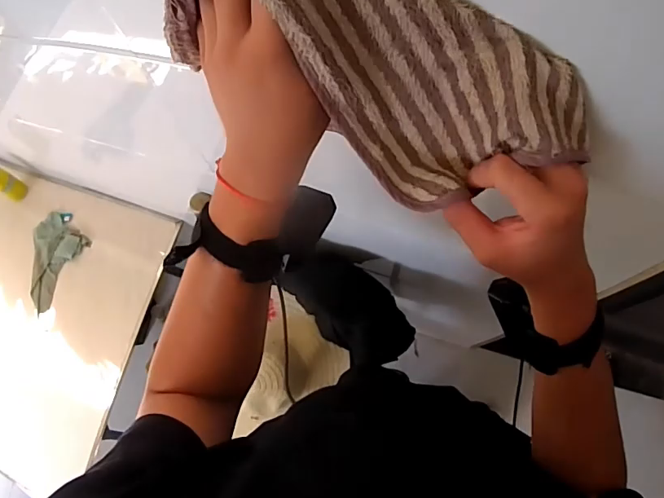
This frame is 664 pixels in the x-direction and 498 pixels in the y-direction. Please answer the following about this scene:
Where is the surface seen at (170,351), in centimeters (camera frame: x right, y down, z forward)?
(-13.0, 8.4, 38.5)

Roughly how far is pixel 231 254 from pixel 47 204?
3.450ft

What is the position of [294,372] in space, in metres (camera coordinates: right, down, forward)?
(-0.079, 0.268, 1.064)

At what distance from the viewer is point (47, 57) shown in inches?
55.51

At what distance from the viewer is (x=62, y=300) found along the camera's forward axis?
1097 millimetres

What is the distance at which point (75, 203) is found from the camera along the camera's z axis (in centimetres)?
116.2

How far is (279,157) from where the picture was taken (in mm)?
306

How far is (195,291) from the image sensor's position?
0.371 m

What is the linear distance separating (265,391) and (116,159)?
2.271 ft

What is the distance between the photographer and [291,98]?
27.8 centimetres

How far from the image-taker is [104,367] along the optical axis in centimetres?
107.1

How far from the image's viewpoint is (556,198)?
27.8cm

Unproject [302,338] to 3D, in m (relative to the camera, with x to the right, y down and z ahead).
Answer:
(-0.064, 0.199, 1.096)

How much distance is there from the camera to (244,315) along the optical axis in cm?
37.9
